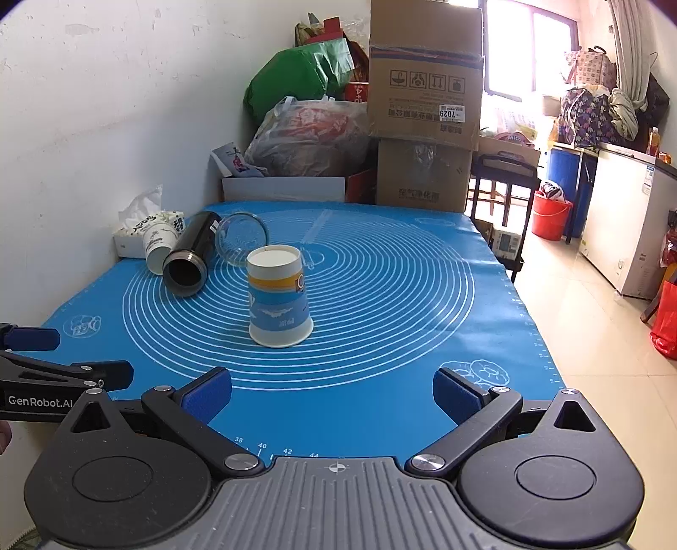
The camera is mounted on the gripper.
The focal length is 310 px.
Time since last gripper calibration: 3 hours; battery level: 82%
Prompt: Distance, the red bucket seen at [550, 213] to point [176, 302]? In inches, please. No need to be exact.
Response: Best guess: 92 in.

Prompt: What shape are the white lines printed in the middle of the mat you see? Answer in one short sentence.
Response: They are concentric circles.

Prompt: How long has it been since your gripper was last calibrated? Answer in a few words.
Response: 3 hours

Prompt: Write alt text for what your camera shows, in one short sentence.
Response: A robot gripper faces a table holding a paper cup and other containers, with cardboard boxes and bags behind them.

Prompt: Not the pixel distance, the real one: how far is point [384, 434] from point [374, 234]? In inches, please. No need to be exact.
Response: approx 17 in

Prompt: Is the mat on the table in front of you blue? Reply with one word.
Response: Yes

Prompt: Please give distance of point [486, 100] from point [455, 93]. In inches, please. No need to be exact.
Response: Just about 11 in.

